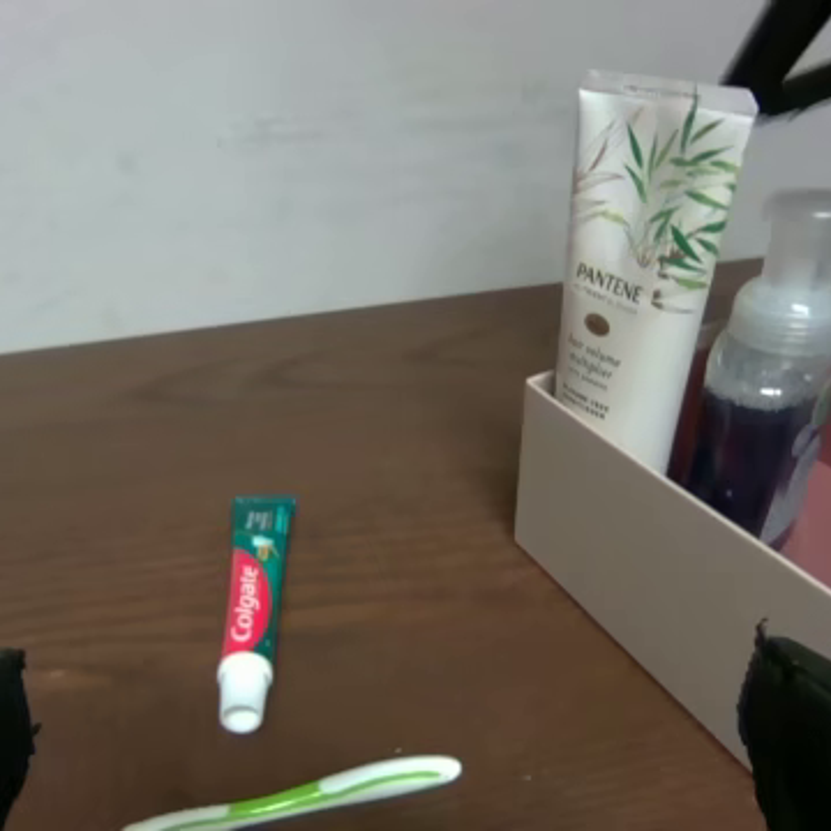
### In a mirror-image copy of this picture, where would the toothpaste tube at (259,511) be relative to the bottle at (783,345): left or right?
right

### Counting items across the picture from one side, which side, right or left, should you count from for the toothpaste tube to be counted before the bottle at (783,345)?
left

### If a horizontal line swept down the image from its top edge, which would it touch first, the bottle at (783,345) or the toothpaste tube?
the bottle

